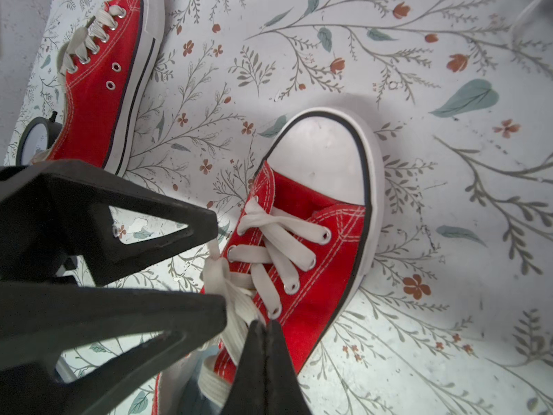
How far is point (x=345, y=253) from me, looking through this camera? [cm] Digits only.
13.4
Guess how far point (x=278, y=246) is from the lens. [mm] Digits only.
131
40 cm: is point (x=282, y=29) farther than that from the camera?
No.
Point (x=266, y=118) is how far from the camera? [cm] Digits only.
20.6
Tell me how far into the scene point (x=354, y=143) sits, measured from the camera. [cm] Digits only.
13.1
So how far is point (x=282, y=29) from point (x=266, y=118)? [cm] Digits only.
7.9
